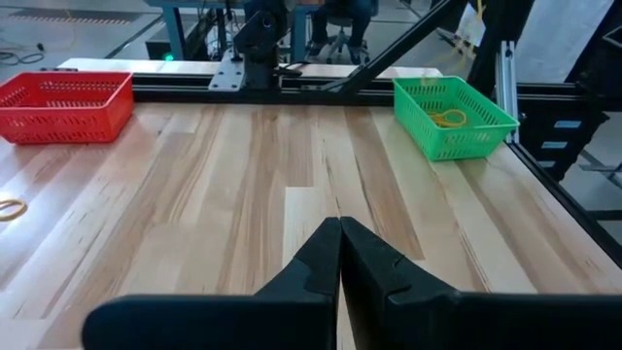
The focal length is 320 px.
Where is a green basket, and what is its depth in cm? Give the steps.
Location: (469, 141)
Edge pixels: (398, 119), (510, 116)
Span in pixels = √((510 - 398)² + (119 - 116)²) = 112 px
Real span ≈ 14.5 cm
Distance = focal length · real span / span in pixels = 320 · 14.5 / 112 = 41.4 cm
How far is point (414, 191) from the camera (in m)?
0.366
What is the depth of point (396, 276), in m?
0.065
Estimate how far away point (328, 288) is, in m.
0.060
